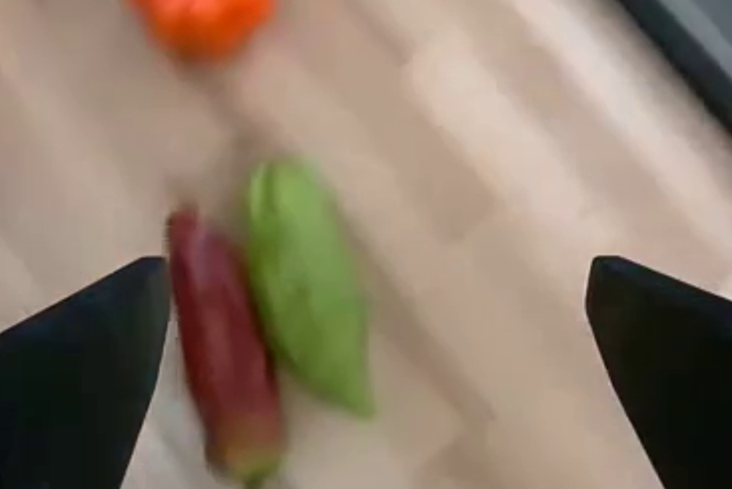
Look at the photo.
**Question:** What left-right shift would put the TCP in line with the green vegetable, in centimeters? Round it. Format: JSON Use signs: + is right.
**Answer:** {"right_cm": -2}

**Question:** Looking at the wrist camera feed, what's the up/down separation between the red chili and the gripper's pointing line, in centimeters? Round it. Format: JSON Positive means down.
**Answer:** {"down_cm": 12}

**Question:** The red chili left of the gripper? Format: JSON
**Answer:** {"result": true}

**Question:** what's the forward distance to the red chili from the fingertips along the gripper's pointing direction
Measure in centimeters. Round it. Format: JSON
**Answer:** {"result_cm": 15}

**Question:** In the gripper's frame of reference, is the green vegetable up or down from the jaws' axis, and how much, in centimeters? Round it. Format: JSON Count down as positive.
**Answer:** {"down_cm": 9}

**Question:** Is the green vegetable still farther away than 30 centimeters along the line the tool tip is pointing? Format: JSON
**Answer:** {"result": false}

